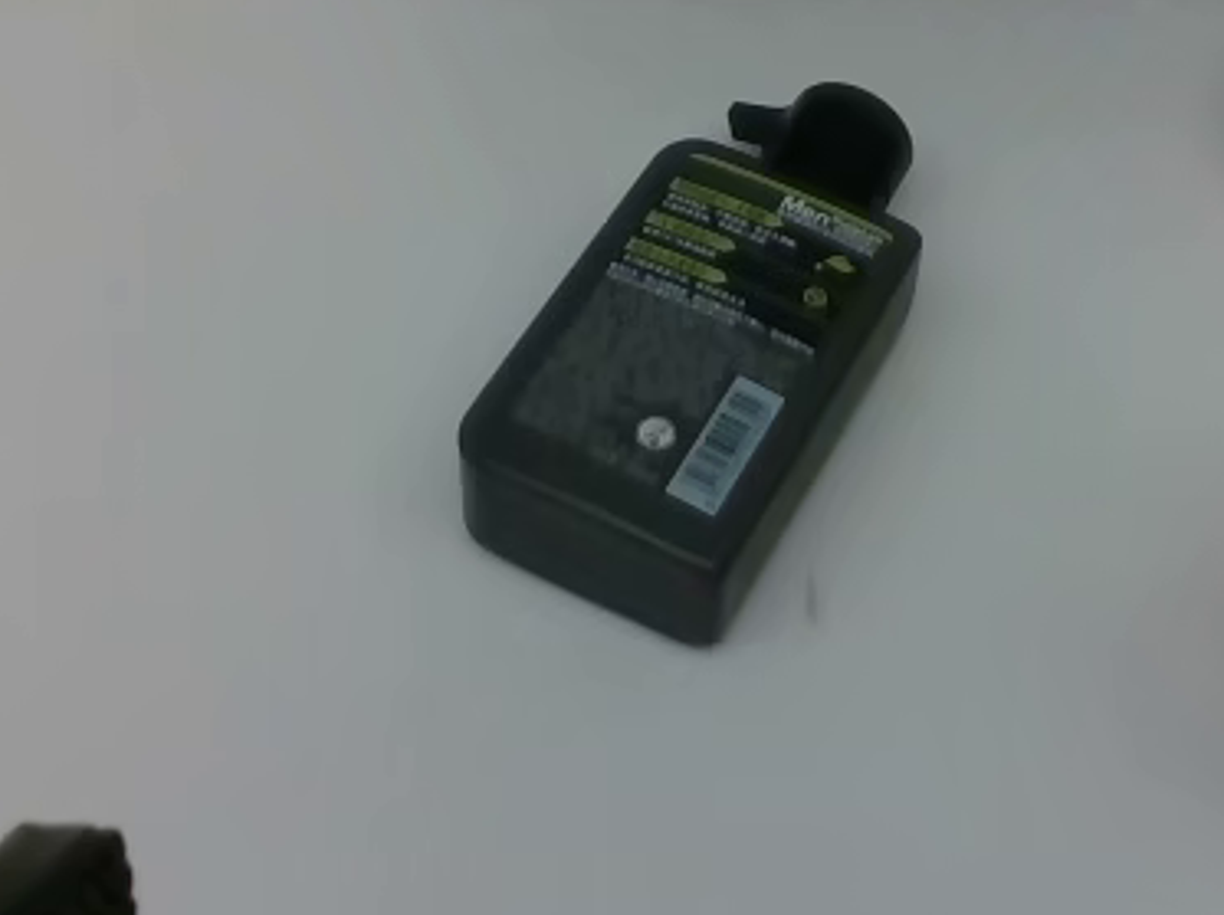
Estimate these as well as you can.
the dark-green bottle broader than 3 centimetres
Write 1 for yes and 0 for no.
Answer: 1
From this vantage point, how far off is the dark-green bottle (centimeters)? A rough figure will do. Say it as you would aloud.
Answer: forty-one centimetres
